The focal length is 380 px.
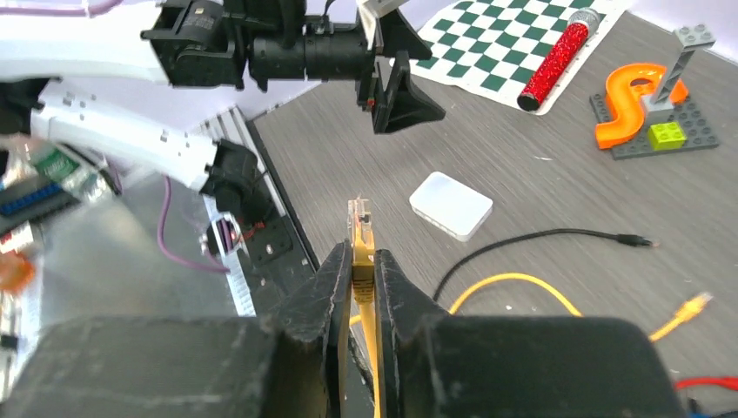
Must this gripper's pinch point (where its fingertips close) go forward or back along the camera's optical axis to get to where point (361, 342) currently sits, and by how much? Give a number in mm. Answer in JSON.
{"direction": "back", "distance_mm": 55}

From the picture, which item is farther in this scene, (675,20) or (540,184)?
(675,20)

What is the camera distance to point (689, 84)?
554 mm

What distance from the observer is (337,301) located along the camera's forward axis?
0.291 ft

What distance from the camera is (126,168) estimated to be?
0.798 meters

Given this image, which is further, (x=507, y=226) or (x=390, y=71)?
(x=507, y=226)

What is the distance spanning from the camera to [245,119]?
79.9 centimetres

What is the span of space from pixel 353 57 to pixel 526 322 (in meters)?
0.367

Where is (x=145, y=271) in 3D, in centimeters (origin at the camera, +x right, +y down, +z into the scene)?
(-39.2, 10.5, 64.9)

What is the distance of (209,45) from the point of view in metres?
0.337

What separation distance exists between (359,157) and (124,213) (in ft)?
1.600

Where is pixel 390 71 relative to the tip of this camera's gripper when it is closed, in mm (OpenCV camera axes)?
(23, -158, 234)

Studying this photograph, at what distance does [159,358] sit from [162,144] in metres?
0.523

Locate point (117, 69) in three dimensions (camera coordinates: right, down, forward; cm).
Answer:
(-24.7, -13.7, 36.1)

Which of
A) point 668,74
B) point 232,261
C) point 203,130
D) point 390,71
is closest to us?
point 390,71

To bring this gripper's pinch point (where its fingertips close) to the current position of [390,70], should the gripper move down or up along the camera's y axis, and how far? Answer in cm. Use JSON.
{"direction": "up", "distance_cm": 16.0}

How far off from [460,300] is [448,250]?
74mm

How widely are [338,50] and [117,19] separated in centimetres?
20.4

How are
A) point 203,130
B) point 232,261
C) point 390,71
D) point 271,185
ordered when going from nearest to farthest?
1. point 390,71
2. point 232,261
3. point 271,185
4. point 203,130

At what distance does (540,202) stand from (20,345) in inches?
34.38

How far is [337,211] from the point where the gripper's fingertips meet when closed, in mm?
461

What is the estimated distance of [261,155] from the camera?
28.46 inches

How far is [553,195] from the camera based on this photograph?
1.716 ft

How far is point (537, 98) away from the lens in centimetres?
57.7

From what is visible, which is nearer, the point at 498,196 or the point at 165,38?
the point at 165,38

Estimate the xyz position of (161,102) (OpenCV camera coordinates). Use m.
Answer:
(-0.420, -0.217, 0.748)

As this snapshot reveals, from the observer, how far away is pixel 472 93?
65.8 cm
